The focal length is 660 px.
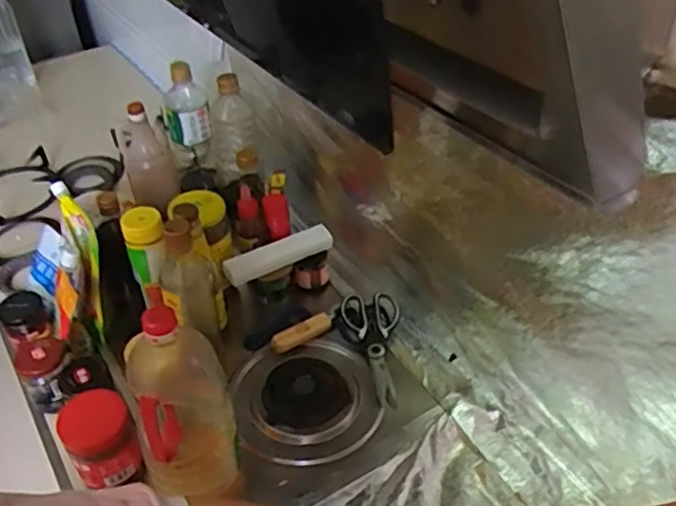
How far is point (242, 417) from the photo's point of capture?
0.859m

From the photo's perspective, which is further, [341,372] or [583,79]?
[341,372]

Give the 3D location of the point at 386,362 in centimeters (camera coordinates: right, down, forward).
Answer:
(6.8, 15.5, 92.6)

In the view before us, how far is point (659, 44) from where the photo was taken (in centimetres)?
50.0

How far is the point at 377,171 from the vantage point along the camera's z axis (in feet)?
3.058

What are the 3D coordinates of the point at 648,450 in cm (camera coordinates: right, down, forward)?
(31.9, 20.5, 68.3)

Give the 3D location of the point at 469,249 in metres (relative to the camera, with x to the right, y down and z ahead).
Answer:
(0.163, -0.004, 0.827)

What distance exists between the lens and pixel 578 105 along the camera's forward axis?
1.319 feet

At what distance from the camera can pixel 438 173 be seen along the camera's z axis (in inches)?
31.36

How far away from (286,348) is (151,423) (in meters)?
0.284

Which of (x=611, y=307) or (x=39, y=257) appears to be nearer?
(x=611, y=307)

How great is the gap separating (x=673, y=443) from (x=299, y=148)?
0.755 m

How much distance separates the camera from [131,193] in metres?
1.242

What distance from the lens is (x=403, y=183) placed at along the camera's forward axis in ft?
2.856

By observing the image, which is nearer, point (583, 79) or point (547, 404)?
point (583, 79)

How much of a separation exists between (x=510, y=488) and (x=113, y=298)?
0.635 m

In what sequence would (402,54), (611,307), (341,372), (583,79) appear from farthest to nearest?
(341,372) → (611,307) → (402,54) → (583,79)

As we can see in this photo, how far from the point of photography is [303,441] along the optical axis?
84.0 cm

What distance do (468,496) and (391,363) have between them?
211 millimetres

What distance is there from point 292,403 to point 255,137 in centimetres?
47.9

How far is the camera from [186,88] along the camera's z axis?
110.1cm

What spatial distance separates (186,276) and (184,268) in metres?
0.011

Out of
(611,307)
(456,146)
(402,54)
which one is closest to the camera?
(402,54)
